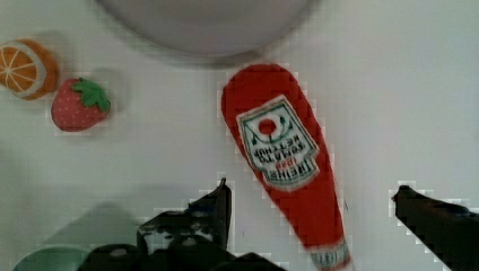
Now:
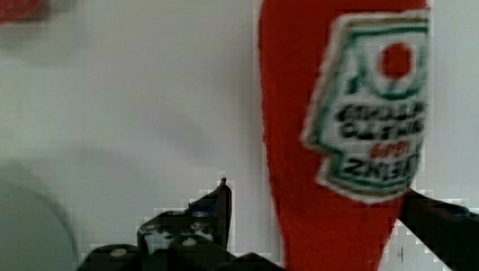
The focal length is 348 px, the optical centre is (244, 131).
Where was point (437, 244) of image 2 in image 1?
on the gripper
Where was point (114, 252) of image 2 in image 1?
on the gripper
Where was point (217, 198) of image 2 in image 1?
on the gripper
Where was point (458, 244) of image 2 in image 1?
on the gripper
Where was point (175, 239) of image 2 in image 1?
on the gripper
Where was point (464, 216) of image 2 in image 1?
on the gripper
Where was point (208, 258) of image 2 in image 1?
on the gripper
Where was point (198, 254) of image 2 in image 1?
on the gripper
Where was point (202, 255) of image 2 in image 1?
on the gripper
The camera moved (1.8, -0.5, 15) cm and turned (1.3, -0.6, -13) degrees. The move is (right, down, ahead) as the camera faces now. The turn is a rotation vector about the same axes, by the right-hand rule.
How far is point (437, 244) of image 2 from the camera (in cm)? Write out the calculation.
Match in image 1: it moves with the camera, so can't triangulate
Depth ≈ 13.6 cm
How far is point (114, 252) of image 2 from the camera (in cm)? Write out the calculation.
Match in image 1: it moves with the camera, so can't triangulate
Depth ≈ 9.7 cm
